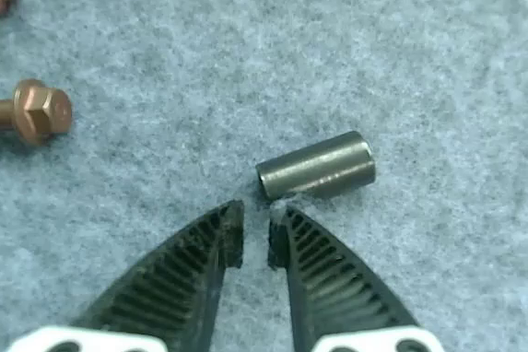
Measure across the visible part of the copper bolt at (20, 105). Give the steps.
True size: about 1.6 cm
Edge pixels: (16, 130), (26, 79)
Size in the image = sqrt((26 - 16)^2 + (130 - 79)^2) = 52 px
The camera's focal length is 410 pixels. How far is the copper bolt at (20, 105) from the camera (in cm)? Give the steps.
Depth = focal length * true size / size in the image = 410 * 1.6 / 52 = 12.6 cm
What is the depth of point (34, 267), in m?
0.129
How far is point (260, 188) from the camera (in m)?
0.136
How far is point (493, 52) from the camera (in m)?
0.148
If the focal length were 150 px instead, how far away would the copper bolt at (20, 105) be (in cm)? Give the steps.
Depth = focal length * true size / size in the image = 150 * 1.6 / 52 = 4.6 cm
